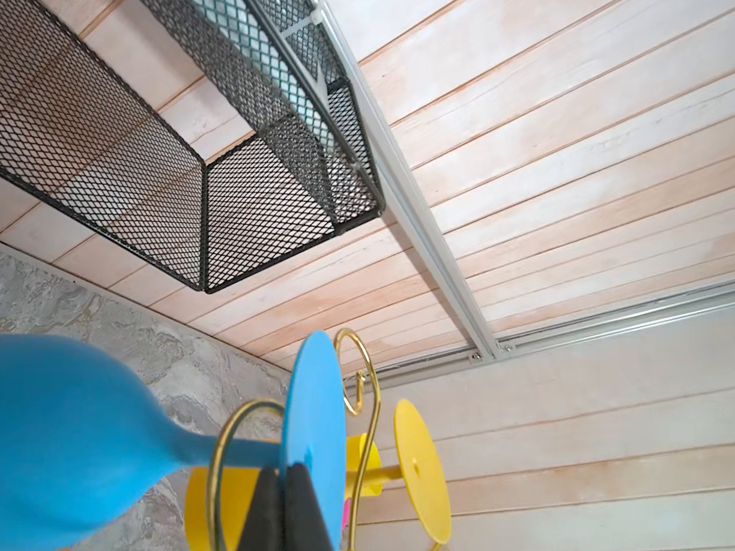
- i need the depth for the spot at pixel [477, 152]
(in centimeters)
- Roughly 45.5 cm.
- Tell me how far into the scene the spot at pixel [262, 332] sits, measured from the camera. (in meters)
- Depth: 0.698 m.
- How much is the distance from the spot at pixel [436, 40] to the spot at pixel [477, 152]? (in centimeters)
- The distance is about 14.5 cm.
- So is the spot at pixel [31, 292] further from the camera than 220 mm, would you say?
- Yes.
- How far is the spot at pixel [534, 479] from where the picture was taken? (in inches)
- The camera is 33.0 in from the spot at pixel [534, 479].
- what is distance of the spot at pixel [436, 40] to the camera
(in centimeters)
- The depth is 33.3 cm.
